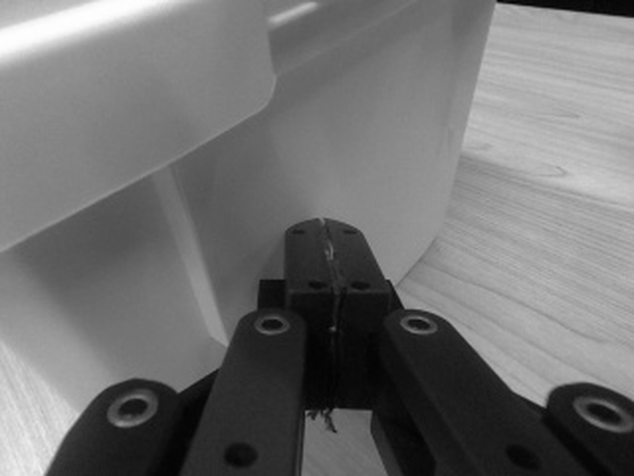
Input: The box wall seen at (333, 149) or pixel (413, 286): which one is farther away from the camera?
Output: Pixel (413, 286)
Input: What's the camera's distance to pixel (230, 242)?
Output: 8.4 centimetres
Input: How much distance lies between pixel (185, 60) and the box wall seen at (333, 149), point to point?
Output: 4.7 centimetres
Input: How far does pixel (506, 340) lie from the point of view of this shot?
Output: 16.8 centimetres
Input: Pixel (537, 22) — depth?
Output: 40.3 centimetres
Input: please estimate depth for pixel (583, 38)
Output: 36.8 centimetres
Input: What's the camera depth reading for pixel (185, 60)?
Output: 5.4 centimetres
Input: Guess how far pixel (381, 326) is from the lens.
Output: 7.5 centimetres
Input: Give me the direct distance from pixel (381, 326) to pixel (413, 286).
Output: 11.8 centimetres
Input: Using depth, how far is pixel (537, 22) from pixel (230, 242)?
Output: 43.0 centimetres
